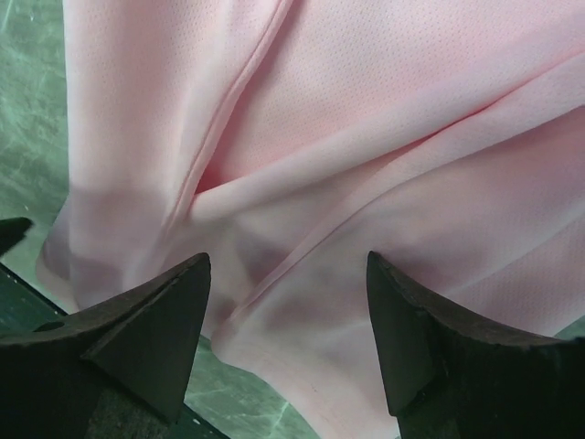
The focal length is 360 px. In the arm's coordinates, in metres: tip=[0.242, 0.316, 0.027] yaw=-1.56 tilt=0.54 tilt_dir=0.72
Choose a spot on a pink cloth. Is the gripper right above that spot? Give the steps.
Pink cloth: at (281, 137)
Where the gripper would land: (295, 250)
Offset right in the picture ≈ -0.006 m
Offset up in the picture ≈ 0.048 m
Picture right, in the arm's axes = (cos(yaw), sin(yaw)) = (cos(-1.56), sin(-1.56)) = (0.011, -1.000)
Picture up, in the arm's axes = (-sin(yaw), cos(yaw)) = (1.000, 0.011)
Move = offset right × picture right + offset up × picture up = -0.006 × (0.011, -1.000) + 0.048 × (1.000, 0.011) = (0.048, 0.007) m
New position = tip + move = (0.242, 0.316) + (0.048, 0.007) = (0.290, 0.323) m
Length of the move = √(0.048² + 0.007²) = 0.049 m
Lined up (within 0.02 m)? 0.049 ≥ 0.02, so no
